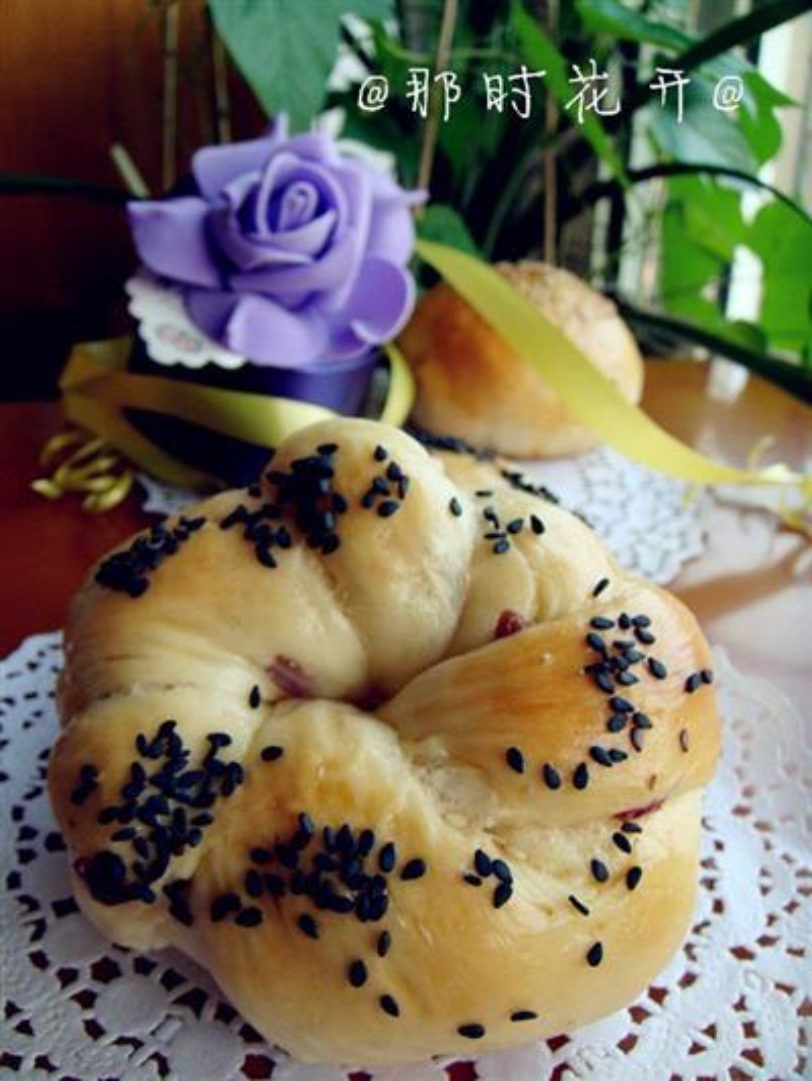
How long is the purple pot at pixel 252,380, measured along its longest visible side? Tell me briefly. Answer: That's around 0.062 m.
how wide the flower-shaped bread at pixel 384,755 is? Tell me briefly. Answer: Looks like 0.113 m.
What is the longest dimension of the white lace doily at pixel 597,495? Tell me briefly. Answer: 0.152 m end to end.
